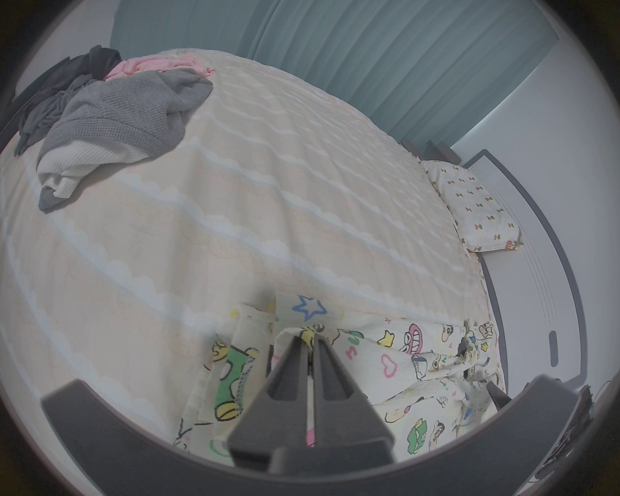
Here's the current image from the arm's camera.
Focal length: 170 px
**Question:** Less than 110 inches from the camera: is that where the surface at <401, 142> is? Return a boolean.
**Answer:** True

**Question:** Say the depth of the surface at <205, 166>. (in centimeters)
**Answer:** About 15.2 centimeters from the camera.

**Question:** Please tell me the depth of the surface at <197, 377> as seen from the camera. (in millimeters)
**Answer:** 78 millimeters from the camera.

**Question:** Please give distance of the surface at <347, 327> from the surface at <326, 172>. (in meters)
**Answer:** About 0.225 meters, straight-line.

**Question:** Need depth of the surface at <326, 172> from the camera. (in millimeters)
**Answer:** It's 254 millimeters away.

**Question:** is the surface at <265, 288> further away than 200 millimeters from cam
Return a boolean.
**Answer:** False

